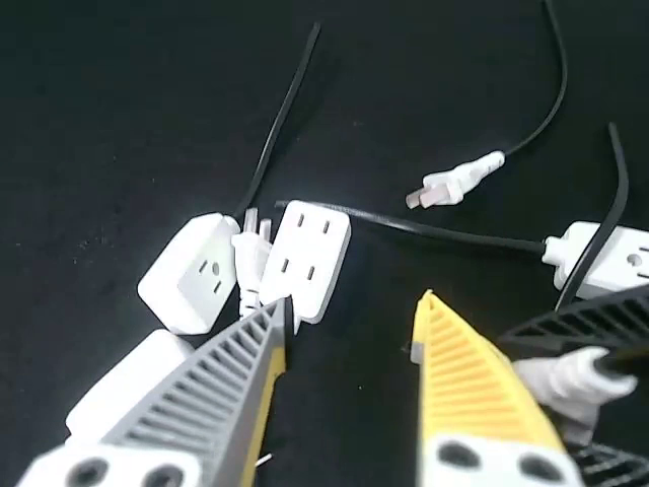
### Horizontal position check: is the white multi-outlet block at pixel column 305, row 254 right or left of the single outlet in the image?
right

### Is the width of the single outlet under 5 cm?
yep

